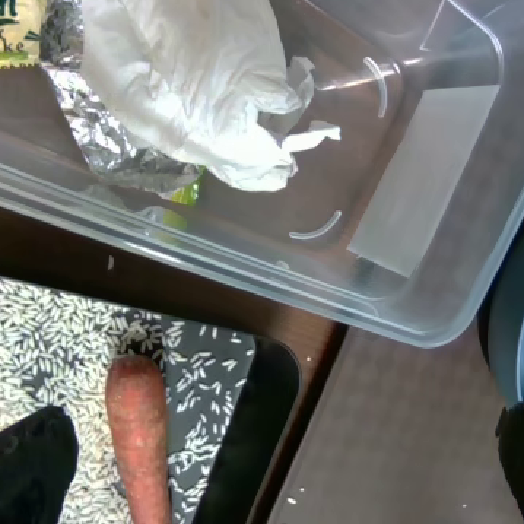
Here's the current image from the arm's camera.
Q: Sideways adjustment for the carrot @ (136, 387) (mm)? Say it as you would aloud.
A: sixty-five millimetres to the left
